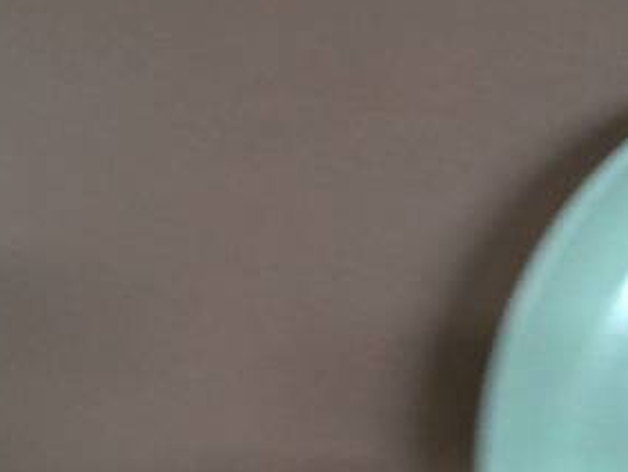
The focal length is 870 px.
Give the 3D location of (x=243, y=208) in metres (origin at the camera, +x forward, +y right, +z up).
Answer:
(0.220, -0.017, 0.007)

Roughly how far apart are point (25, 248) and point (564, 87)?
14.4 cm

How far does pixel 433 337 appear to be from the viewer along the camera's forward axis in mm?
220

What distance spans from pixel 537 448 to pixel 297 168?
0.299 ft

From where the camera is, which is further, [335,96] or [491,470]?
[335,96]

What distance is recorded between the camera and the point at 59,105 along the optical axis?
21.9 cm

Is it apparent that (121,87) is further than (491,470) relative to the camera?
Yes

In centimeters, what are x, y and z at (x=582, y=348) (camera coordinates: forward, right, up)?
(21.0, 6.7, -2.8)

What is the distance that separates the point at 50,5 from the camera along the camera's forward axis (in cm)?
22.0

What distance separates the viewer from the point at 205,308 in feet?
0.71

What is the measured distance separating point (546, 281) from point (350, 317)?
51 millimetres

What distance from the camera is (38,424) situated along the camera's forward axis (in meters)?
0.21

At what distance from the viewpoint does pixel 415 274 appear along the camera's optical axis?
8.70 inches

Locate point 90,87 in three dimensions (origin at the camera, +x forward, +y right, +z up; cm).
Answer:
(22.0, -5.6, 3.7)

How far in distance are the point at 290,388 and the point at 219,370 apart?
0.02 meters

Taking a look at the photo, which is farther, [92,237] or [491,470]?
[92,237]

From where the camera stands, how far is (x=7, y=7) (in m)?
0.22

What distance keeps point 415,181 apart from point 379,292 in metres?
0.03

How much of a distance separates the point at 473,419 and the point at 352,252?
0.173 feet

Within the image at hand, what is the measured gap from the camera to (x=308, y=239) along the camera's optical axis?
220mm

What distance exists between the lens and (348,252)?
0.723 feet
